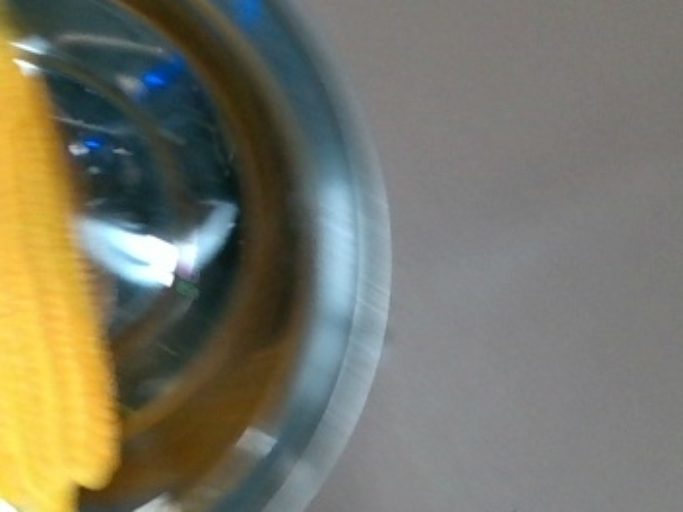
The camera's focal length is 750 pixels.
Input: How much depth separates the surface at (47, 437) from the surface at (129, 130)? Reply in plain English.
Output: Subtracting the depth of the surface at (47, 437) from that of the surface at (129, 130) gives 0.076 metres.
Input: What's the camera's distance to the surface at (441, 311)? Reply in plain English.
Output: The distance between the lens and the surface at (441, 311) is 0.383 metres.
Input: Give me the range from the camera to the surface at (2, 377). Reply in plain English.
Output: Measured from the camera, the surface at (2, 377) is 0.241 metres away.
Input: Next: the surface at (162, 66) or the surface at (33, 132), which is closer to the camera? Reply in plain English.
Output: Of the surface at (162, 66) and the surface at (33, 132), the shallower in depth is the surface at (33, 132).
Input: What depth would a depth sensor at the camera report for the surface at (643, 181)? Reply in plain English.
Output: Seen from the camera, the surface at (643, 181) lies at a depth of 0.399 metres.
